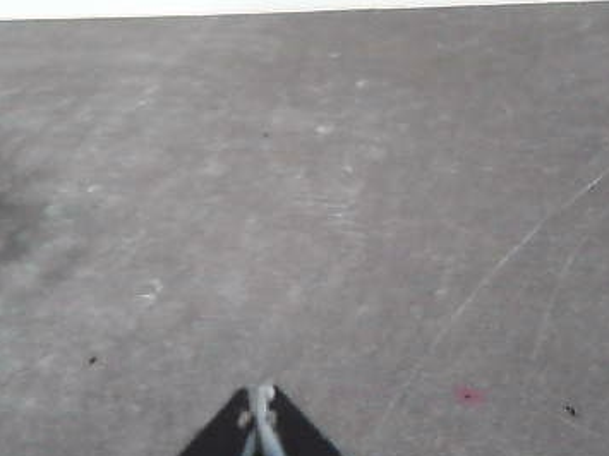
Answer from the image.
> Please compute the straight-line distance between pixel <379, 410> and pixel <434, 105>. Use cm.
Close to 30.8 centimeters.
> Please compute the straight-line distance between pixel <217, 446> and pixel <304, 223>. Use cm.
Close to 32.7 centimeters.
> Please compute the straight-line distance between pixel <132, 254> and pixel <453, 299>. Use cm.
Close to 16.8 centimeters.
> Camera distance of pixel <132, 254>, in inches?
Looks like 16.1 inches.
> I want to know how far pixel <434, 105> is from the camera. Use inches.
It's roughly 22.0 inches from the lens.
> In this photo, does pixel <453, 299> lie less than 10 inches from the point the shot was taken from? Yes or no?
No.
